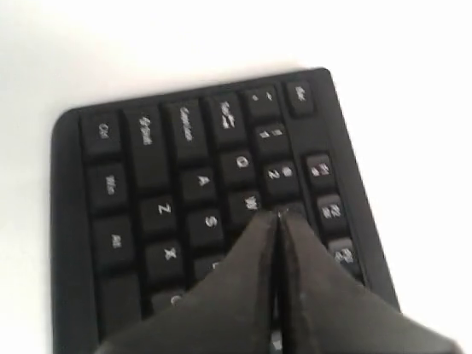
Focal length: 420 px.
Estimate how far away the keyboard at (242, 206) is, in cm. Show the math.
Physical span ~ 14.0 cm
Opposite edges: (51, 242), (362, 184)
Apparent span = sqrt((362 - 51)**2 + (242 - 184)**2) = 316 px
Distance from the camera = focal length * physical span / apparent span = 420 * 14.0 / 316 = 18.6 cm
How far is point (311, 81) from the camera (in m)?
0.212
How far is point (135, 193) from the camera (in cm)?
18.7
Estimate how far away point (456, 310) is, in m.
0.203
